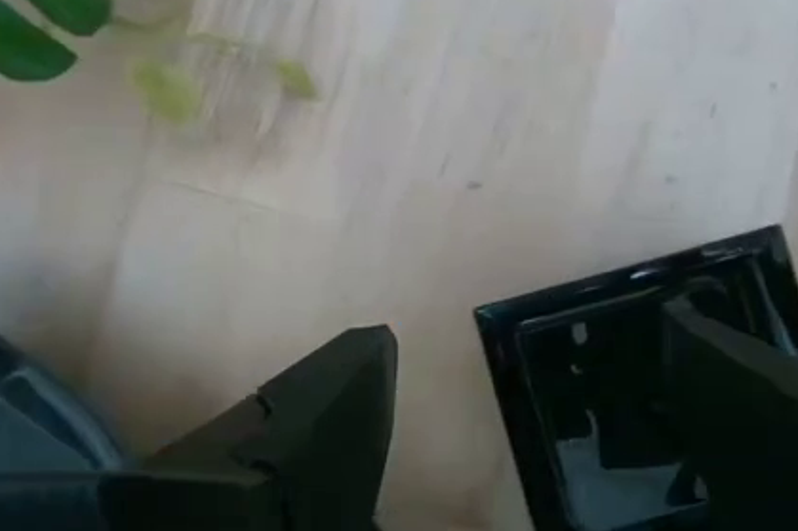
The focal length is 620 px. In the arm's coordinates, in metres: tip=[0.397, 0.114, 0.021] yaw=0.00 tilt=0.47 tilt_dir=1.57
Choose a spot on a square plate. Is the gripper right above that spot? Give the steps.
Square plate: pixel (597, 375)
Going straight down, the gripper lands at: (522, 331)
Error right in the picture ≈ 0.014 m
Error up in the picture ≈ -0.008 m
Picture right, in the arm's axes = (cos(yaw), sin(yaw)) = (cos(0.00), sin(0.00)) = (1.000, 0.000)
Picture up, in the arm's axes = (-sin(yaw), cos(yaw)) = (0.000, 1.000)
Move = error right × picture right + error up × picture up = 0.014 × (1.000, 0.000) + (-0.008) × (0.000, 1.000) = (0.014, -0.008) m
Goal = tip + move = (0.397, 0.114) + (0.014, -0.008) = (0.411, 0.106) m
Length of the move = √(0.014² + (-0.008)²) = 0.016 m
Lined up (within 0.02 m)? 0.016 < 0.02, so yes
